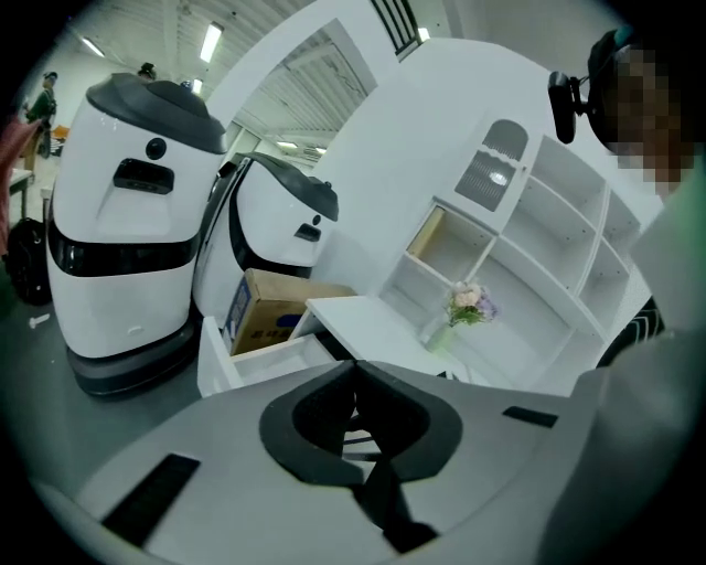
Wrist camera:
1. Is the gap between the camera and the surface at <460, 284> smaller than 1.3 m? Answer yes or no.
yes
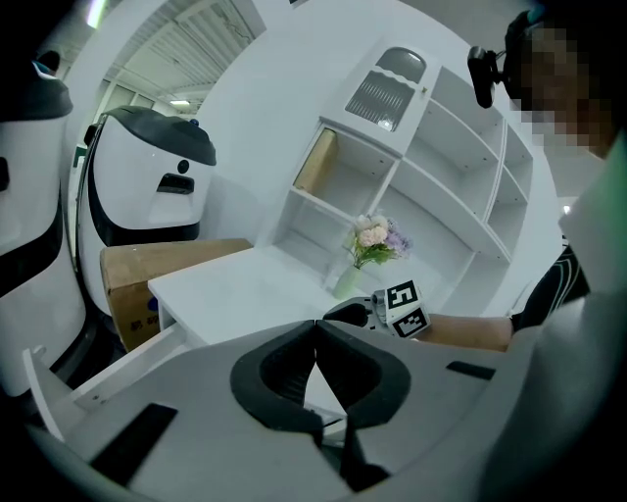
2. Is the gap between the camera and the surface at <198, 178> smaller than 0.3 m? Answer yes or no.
no
